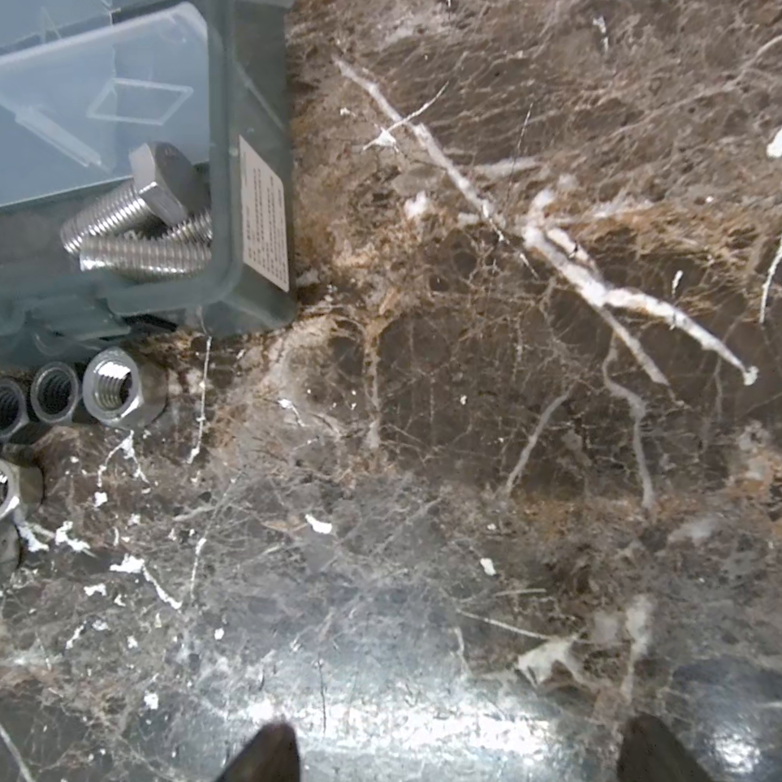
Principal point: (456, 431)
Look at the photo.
from the fingertips to the silver screw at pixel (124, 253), what's the x, y, z offset in cm? axes are x right, y down, z forward.
(-9.5, -9.9, 6.2)
What would the camera-frame (x right, y down, z forward) coordinates of the silver nut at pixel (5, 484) be, in cm, if you shifted the origin to the gripper's fingertips?
(-16.9, -3.3, 11.0)
